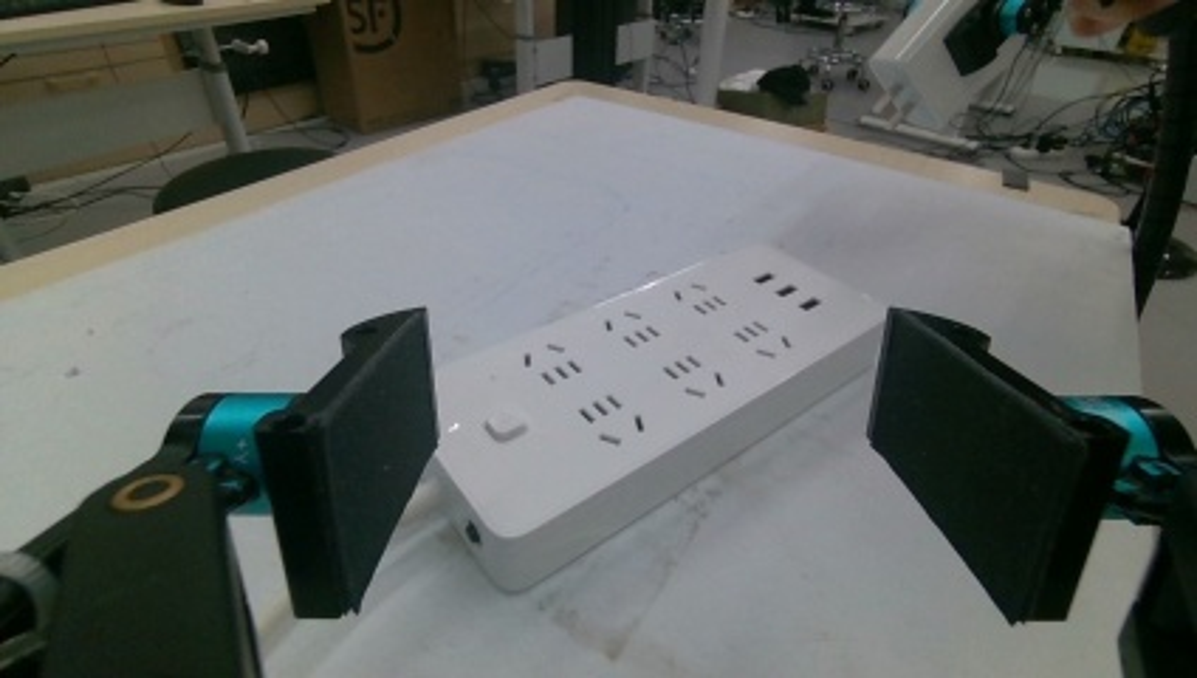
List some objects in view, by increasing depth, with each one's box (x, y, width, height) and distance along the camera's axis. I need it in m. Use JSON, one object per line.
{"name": "white power strip", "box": [432, 249, 452, 341], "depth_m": 0.217}
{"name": "black round stool", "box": [152, 147, 184, 68], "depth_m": 0.994}
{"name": "brown cardboard box", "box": [717, 71, 110, 62], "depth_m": 2.187}
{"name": "brown cardboard box", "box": [308, 0, 152, 133], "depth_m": 2.357}

